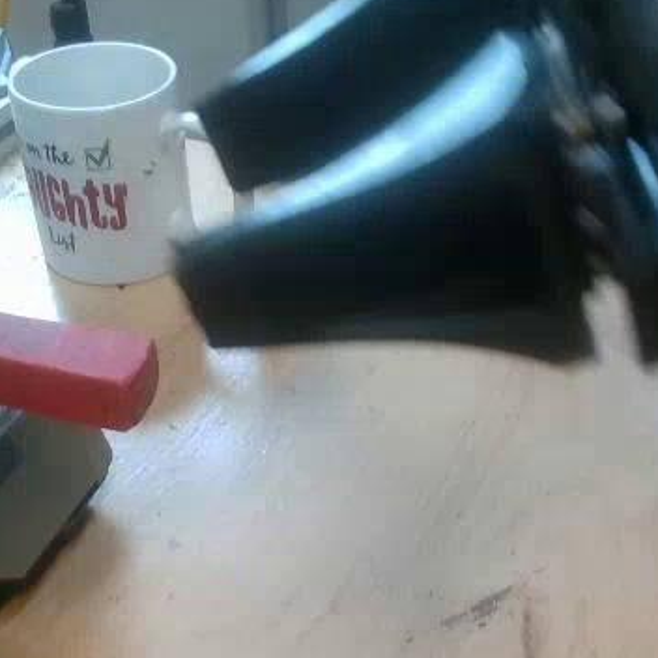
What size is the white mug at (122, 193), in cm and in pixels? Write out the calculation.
Real span ≈ 12.0 cm
Opposite edges: (89, 43), (141, 278)
Apparent span = √((141 − 89)² + (278 − 43)²) = 241 px
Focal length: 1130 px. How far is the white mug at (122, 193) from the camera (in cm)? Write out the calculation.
Distance = focal length × real span ÷ apparent span = 1130 × 12.0 ÷ 241 = 56.3 cm
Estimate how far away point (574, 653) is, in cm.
39.2
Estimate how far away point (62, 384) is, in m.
0.272
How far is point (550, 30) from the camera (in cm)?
19.6
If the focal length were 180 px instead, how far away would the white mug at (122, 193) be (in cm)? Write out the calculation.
Distance = focal length × real span ÷ apparent span = 180 × 12.0 ÷ 241 = 9.0 cm
